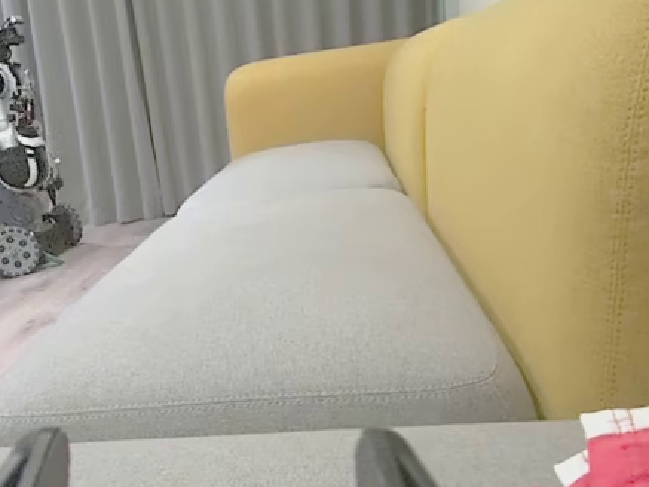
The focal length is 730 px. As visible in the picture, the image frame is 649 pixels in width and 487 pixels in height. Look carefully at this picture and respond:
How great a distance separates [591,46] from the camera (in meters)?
0.634

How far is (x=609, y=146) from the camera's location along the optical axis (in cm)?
59.5

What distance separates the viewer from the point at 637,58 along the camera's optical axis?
582 millimetres

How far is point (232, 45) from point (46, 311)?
1.827 metres

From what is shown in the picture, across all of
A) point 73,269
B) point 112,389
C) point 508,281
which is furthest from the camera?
point 73,269

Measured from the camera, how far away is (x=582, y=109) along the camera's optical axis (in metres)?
0.631

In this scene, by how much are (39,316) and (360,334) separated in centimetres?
175.0

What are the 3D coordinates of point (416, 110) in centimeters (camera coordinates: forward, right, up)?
(175.4, 19.3, 28.0)

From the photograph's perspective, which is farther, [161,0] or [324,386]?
[161,0]

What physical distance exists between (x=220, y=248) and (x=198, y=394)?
19.52 inches

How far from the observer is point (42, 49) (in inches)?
144.66

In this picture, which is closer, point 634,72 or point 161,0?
point 634,72

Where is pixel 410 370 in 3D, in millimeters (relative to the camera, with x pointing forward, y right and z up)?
(690, 79, -118)

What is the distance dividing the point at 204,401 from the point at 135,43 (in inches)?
129.80

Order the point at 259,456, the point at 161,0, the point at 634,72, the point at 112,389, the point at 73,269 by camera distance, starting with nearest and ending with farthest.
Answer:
the point at 259,456, the point at 634,72, the point at 112,389, the point at 73,269, the point at 161,0

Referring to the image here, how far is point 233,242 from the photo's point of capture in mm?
1182

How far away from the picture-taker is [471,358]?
2.346ft

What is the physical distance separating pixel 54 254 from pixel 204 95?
1.122m

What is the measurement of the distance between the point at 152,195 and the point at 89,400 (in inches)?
126.54

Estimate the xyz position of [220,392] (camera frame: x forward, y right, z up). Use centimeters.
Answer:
(66.8, -9.4, -13.7)

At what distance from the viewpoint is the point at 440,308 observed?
838 mm

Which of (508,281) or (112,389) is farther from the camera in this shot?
(508,281)

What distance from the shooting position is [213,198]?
1849 mm
